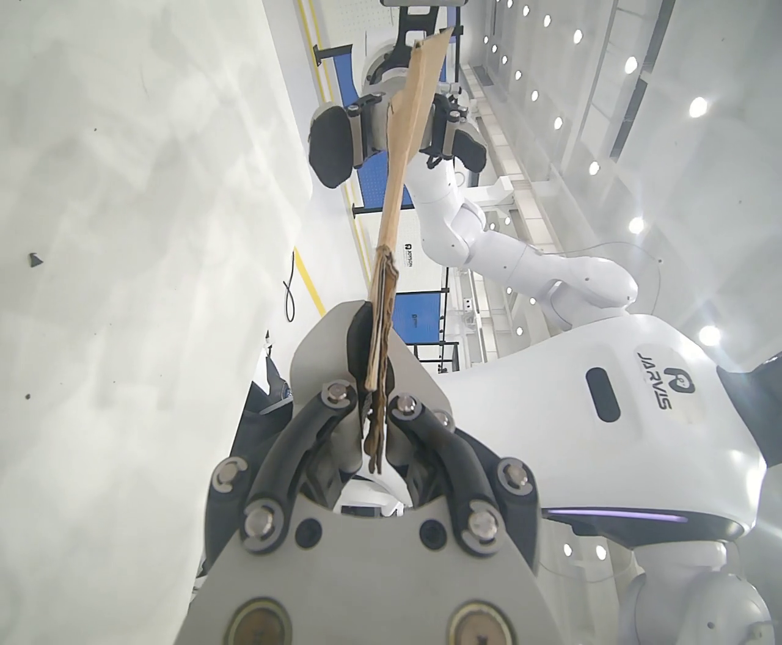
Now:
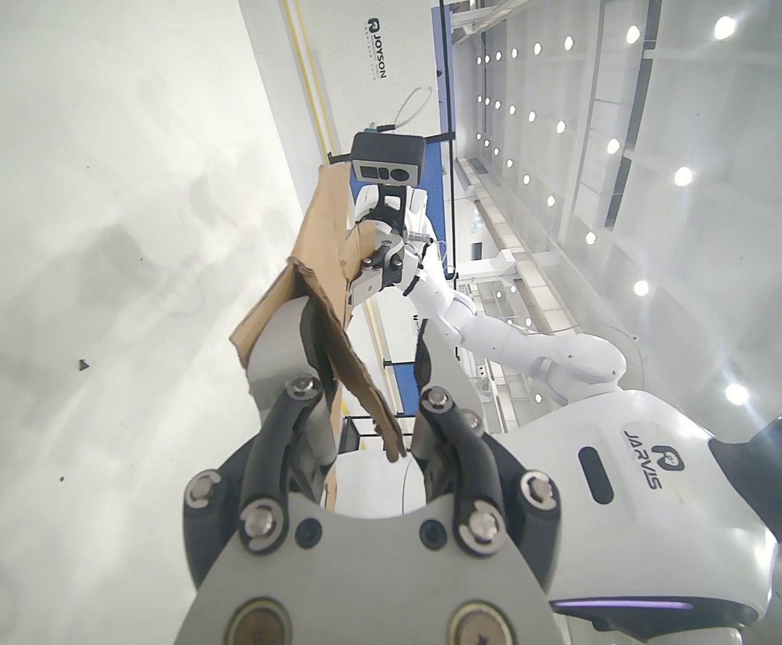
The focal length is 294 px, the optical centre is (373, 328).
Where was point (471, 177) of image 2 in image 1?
[474, 89]
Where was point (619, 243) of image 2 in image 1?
[622, 175]
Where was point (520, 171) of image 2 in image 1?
[529, 85]
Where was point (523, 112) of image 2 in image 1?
[537, 14]
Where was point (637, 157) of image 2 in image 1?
[654, 81]
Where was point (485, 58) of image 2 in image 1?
out of view
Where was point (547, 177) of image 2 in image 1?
[556, 95]
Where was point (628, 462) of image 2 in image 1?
[640, 383]
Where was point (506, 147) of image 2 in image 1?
[516, 55]
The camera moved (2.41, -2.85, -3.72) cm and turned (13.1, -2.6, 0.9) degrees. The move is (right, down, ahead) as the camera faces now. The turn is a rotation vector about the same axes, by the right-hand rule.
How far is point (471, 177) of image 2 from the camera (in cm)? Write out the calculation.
Match in image 1: (474, 89)
Lens distortion: too large to triangulate
Depth ≈ 701.8 cm
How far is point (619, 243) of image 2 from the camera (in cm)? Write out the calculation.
Match in image 1: (622, 175)
Lens distortion: too large to triangulate
Depth ≈ 427.6 cm
